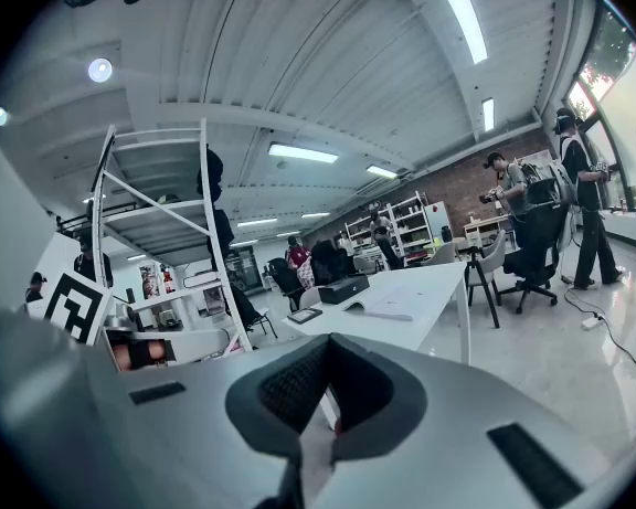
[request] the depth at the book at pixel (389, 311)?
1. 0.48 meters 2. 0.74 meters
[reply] 1
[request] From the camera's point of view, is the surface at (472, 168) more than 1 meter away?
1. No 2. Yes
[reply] 2
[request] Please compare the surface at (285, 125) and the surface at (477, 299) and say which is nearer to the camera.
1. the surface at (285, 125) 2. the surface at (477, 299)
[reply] 2
